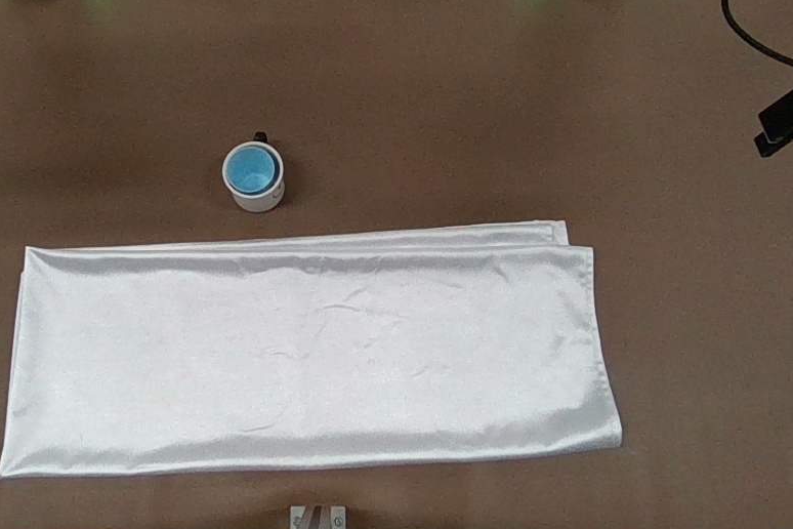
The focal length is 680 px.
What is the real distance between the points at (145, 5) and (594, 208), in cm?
88.0
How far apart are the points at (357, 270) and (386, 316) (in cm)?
8.5
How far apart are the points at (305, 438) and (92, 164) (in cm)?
57.6
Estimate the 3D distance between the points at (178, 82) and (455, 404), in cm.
71.4
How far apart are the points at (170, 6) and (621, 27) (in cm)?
83.1
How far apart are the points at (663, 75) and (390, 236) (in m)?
0.577
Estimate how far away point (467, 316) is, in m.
1.046
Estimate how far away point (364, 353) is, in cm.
103.2
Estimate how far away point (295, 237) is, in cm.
110.1
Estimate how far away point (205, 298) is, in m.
1.071
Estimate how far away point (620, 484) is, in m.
0.968
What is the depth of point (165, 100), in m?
1.196
